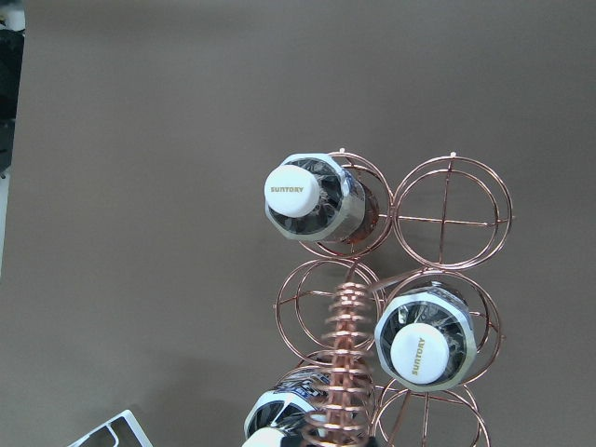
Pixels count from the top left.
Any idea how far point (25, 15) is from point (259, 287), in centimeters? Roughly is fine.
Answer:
42 centimeters.
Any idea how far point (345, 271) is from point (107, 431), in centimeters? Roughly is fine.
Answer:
34 centimeters.
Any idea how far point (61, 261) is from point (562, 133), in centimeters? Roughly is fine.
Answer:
57 centimeters.
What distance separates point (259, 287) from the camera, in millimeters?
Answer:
486 millimeters.
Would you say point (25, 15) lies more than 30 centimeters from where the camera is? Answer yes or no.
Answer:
Yes.
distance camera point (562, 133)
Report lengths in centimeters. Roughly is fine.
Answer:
44 centimeters.
